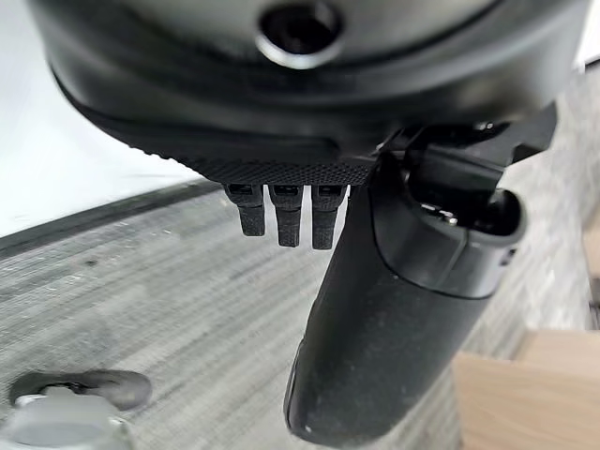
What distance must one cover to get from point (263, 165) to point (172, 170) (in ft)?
1.66

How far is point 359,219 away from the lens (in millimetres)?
65

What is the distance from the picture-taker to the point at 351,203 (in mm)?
68

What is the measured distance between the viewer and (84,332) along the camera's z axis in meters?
0.48

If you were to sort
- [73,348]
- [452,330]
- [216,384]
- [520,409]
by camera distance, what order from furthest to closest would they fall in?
[520,409], [216,384], [73,348], [452,330]

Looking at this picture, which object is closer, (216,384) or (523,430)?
(216,384)

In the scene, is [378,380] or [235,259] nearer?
[378,380]

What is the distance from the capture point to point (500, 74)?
0.04 metres

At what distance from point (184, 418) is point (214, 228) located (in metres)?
0.37

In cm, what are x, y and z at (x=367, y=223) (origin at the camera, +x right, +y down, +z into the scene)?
(1.2, -0.3, 6.3)

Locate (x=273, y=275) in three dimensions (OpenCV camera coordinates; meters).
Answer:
(-0.095, 0.091, 0.677)

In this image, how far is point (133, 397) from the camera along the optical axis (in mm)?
507

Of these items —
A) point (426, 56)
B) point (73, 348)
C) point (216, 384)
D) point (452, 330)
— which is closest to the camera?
point (426, 56)

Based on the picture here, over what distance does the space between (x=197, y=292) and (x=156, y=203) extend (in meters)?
0.19

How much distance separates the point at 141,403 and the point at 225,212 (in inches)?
15.20

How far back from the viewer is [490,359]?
881 mm

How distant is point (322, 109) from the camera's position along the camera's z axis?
49 mm

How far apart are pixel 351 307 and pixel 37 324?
1.948ft

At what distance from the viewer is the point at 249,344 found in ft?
2.07

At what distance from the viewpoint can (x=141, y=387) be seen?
1.689 feet

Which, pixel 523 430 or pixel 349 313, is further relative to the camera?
pixel 523 430

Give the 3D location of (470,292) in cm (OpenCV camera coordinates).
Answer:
(3.3, 1.2, 6.1)

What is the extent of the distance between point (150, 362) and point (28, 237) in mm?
284
